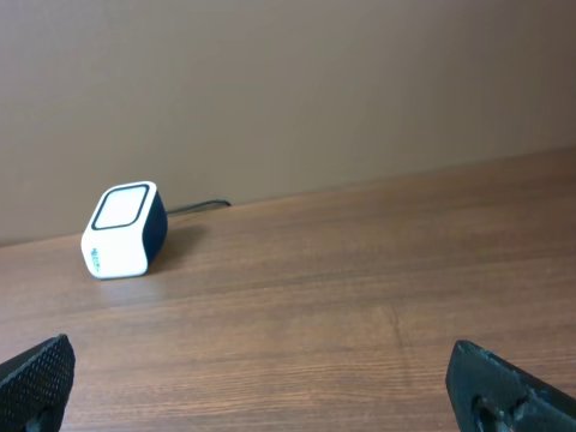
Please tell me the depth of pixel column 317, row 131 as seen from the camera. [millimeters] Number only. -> 581
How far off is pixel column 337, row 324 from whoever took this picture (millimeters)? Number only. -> 356
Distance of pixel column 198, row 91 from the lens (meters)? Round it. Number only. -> 0.55
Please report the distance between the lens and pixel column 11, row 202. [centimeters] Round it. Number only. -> 64
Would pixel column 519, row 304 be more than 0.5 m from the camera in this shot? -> No
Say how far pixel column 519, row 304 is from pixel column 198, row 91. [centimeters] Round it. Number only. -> 46
